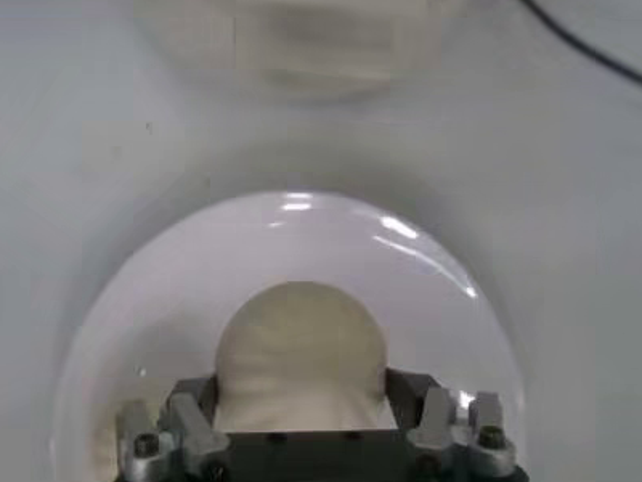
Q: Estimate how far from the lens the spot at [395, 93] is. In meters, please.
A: 0.417
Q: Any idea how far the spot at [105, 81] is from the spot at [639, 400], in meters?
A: 0.461
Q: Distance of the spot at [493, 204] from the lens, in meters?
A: 0.413
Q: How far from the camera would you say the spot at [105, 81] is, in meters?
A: 0.378
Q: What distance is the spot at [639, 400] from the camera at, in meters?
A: 0.404
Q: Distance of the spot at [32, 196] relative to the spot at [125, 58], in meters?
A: 0.120
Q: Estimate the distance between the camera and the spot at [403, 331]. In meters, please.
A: 0.373
